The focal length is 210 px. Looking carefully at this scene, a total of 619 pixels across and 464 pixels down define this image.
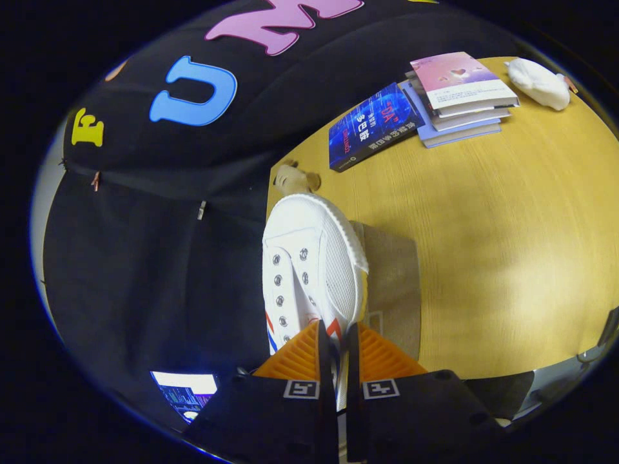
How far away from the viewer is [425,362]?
26.0cm

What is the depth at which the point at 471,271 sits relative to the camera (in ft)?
0.804

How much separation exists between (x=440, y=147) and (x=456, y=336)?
15.36 inches

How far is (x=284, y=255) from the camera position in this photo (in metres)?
0.173

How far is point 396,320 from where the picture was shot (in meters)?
0.238

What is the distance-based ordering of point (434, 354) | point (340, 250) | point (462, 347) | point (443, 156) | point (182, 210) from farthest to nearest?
point (182, 210) > point (443, 156) > point (434, 354) > point (462, 347) > point (340, 250)

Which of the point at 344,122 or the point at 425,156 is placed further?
the point at 344,122

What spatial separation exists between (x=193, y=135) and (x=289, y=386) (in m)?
0.938

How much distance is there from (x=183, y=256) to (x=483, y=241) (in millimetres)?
1099

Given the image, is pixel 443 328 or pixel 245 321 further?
pixel 245 321

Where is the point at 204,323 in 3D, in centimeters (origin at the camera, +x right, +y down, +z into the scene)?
(-53.1, 49.2, 85.2)

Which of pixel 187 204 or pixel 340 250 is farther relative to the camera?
pixel 187 204

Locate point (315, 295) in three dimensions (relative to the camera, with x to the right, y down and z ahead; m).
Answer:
(0.003, 0.051, 0.141)

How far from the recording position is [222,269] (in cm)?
97.3

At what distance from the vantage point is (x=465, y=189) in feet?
0.896

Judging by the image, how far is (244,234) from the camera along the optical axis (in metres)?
1.075

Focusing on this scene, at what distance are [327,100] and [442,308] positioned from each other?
0.709m

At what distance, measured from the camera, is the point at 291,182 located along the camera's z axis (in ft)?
1.938

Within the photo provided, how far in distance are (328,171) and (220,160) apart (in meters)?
0.585

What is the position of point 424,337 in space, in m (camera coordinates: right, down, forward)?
(0.190, 0.208, 0.278)

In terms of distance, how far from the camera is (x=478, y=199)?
253 millimetres

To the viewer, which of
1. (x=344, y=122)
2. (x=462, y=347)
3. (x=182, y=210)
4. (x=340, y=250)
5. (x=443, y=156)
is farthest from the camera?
(x=182, y=210)

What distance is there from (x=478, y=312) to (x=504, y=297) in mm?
50
